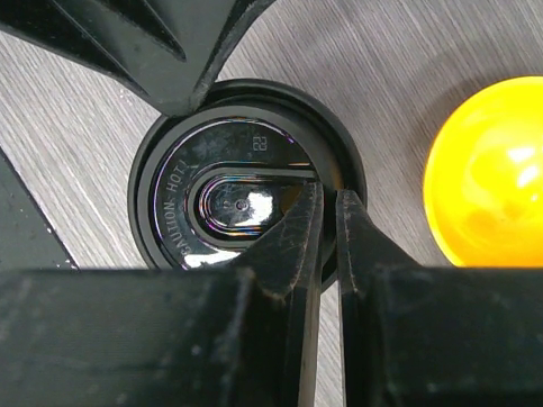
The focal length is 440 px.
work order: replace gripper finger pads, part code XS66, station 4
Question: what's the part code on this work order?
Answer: the part code is XS66.

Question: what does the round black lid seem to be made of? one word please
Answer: plastic

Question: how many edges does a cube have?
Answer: twelve edges

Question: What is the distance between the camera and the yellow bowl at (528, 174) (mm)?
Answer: 258 millimeters

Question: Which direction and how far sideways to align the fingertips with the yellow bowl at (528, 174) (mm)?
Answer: Right by 116 millimeters

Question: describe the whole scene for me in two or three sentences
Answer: a round black lid, like the kind on a takeaway coffee cup, sits near the middle of a grey streaked surface, seen from above. a shiny yellow rounded object is at the right edge. dark gripper fingers reach in from the bottom, and another black piece comes in from the top.

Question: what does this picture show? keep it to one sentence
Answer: it's a top-down view of dark gripper fingers over a black cup lid on a grey surface, with a shiny yellow round object off to the right.

